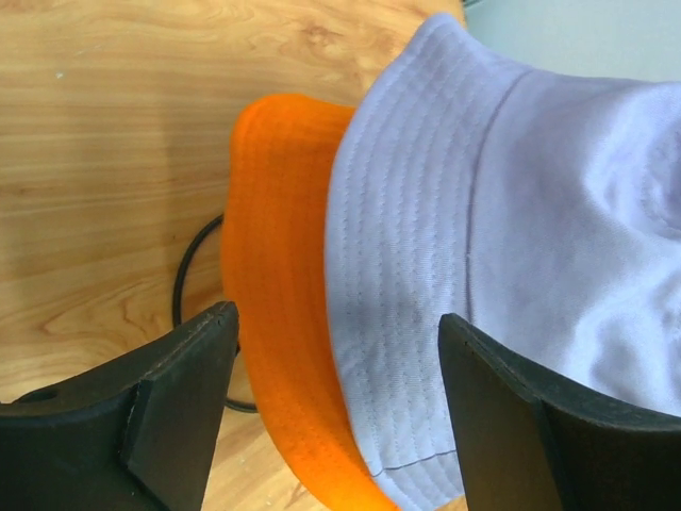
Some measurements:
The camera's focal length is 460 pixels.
the orange hat depth along approach from the fingertips	9.8 cm
gripper lateral delta to the orange hat	left by 2.3 cm
